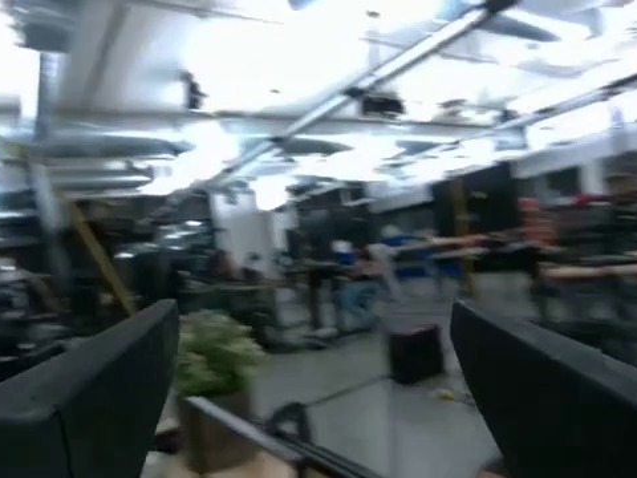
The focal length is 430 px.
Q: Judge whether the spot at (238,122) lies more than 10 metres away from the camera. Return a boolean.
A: false
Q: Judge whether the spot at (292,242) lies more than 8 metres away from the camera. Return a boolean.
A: false
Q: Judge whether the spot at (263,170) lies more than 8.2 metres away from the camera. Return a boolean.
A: false
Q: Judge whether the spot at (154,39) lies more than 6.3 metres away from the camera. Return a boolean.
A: false
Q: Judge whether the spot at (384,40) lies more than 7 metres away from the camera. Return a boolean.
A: false
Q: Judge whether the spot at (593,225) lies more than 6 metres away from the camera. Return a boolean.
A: false
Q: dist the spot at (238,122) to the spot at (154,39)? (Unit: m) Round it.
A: 1.5
